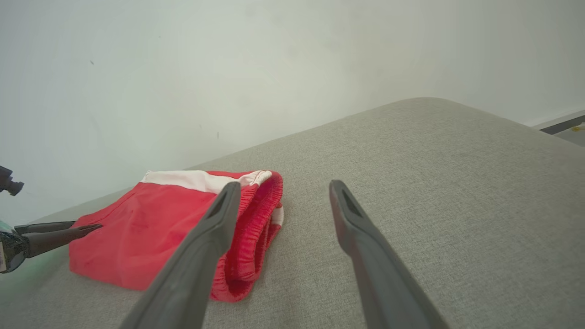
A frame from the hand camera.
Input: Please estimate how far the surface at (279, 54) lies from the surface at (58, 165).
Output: 0.656 m
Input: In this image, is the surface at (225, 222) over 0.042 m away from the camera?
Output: yes
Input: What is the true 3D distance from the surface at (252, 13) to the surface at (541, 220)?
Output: 0.570 m
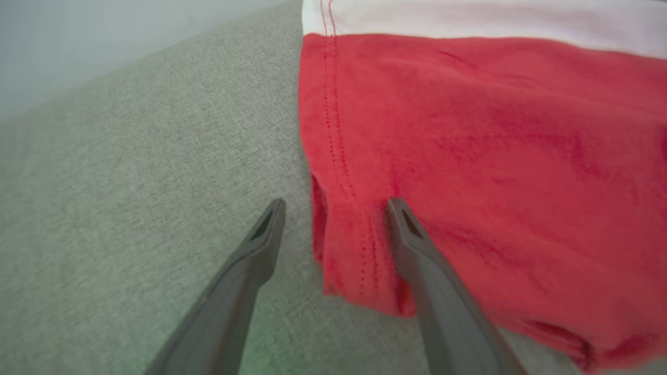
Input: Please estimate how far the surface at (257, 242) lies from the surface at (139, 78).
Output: 0.144 m
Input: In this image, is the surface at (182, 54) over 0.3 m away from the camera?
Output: no
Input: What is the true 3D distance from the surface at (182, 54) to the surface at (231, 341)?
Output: 0.179 m
